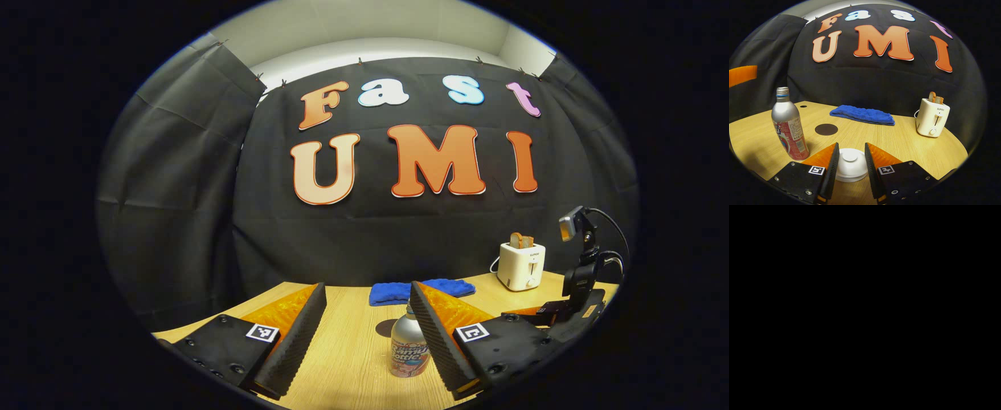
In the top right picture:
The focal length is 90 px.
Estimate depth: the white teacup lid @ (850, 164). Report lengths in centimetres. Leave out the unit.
11.1
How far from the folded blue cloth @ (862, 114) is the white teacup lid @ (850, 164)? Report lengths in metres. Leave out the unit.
0.372
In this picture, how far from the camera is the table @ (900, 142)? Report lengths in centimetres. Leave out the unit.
28.6
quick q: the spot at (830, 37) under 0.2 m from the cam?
no
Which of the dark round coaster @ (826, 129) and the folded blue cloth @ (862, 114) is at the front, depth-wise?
dark round coaster
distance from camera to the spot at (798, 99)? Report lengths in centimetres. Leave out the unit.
73.6
